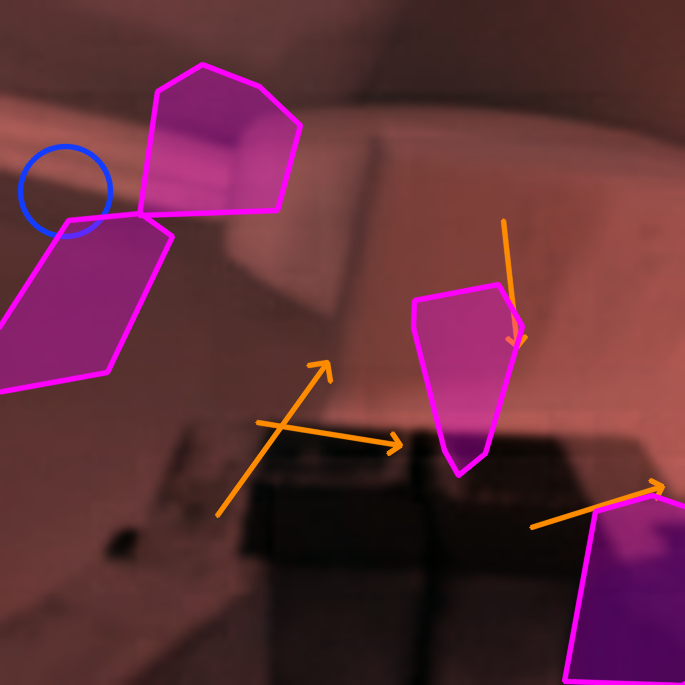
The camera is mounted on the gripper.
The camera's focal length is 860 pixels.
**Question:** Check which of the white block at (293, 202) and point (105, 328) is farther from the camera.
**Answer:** point (105, 328)

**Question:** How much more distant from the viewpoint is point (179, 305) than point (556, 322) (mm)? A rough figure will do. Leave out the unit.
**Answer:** 29

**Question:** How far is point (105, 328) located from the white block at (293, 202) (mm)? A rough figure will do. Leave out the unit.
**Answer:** 36

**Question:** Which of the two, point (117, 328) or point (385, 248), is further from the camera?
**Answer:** point (117, 328)

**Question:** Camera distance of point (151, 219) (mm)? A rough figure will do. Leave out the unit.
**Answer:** 93

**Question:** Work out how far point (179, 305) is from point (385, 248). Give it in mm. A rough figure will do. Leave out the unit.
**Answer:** 40

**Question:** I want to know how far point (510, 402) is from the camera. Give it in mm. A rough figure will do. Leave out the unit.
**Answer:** 73

